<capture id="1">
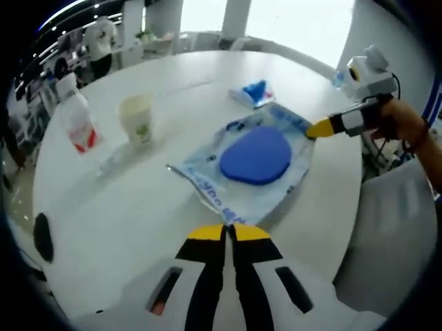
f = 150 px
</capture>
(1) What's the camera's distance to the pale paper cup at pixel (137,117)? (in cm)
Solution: Approximately 18.3 centimetres.
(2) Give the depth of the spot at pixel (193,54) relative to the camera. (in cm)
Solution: I'd estimate 79.7 centimetres.
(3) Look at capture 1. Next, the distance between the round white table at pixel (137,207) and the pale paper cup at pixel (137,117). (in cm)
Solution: They're about 13.1 centimetres apart.
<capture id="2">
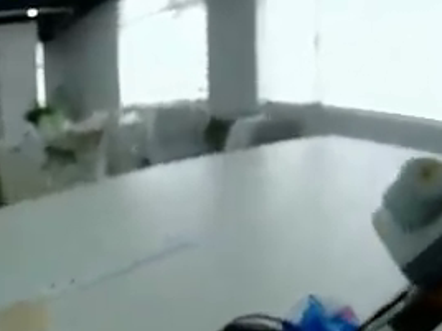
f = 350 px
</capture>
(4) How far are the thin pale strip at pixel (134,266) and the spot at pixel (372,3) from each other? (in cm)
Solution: Close to 248.0 centimetres.
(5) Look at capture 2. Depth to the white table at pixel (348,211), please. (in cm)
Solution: Close to 75.8 centimetres.
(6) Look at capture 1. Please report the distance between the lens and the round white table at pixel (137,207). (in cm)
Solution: 17.0 centimetres or so.
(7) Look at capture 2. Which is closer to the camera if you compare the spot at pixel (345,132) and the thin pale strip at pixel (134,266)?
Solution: the thin pale strip at pixel (134,266)
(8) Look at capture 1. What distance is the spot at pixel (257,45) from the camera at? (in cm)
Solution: It's about 197.4 centimetres away.
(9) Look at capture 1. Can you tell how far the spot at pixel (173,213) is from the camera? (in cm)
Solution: The spot at pixel (173,213) sits about 17.6 centimetres away.
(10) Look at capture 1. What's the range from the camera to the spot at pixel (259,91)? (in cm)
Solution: Somewhere near 40.4 centimetres.
